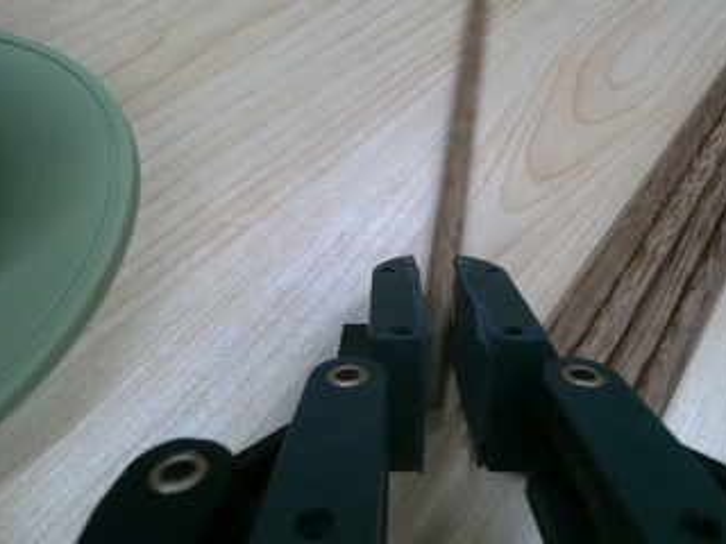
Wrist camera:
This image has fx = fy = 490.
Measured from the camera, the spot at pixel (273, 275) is 0.122 m away.
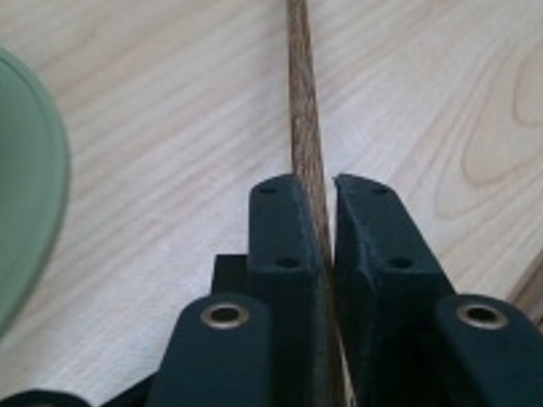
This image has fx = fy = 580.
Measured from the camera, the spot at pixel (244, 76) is 0.184 m away.
